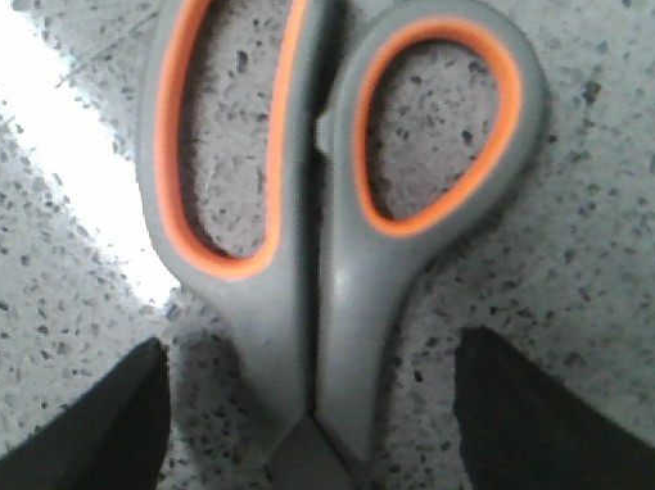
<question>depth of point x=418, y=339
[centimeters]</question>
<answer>The camera is 14 centimeters from point x=418, y=339.</answer>
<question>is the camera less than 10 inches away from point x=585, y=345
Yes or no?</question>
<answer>yes</answer>
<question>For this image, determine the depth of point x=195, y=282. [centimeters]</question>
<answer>12 centimeters.</answer>
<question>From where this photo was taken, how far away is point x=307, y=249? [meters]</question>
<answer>Maybe 0.13 meters.</answer>
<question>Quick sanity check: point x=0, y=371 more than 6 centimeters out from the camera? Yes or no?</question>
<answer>yes</answer>
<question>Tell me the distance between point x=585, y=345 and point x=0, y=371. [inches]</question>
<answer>Just about 5 inches.</answer>
